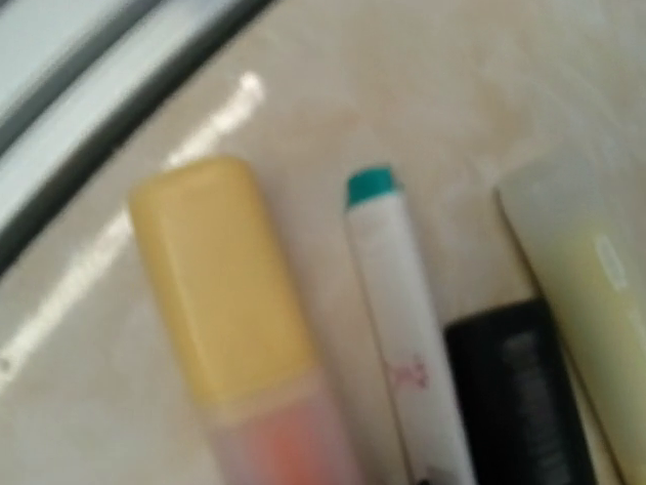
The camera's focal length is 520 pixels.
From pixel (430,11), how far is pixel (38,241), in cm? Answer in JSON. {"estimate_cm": 10.0}
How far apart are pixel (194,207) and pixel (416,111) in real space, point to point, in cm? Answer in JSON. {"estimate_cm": 5.3}
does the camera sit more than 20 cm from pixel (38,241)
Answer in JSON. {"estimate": false}
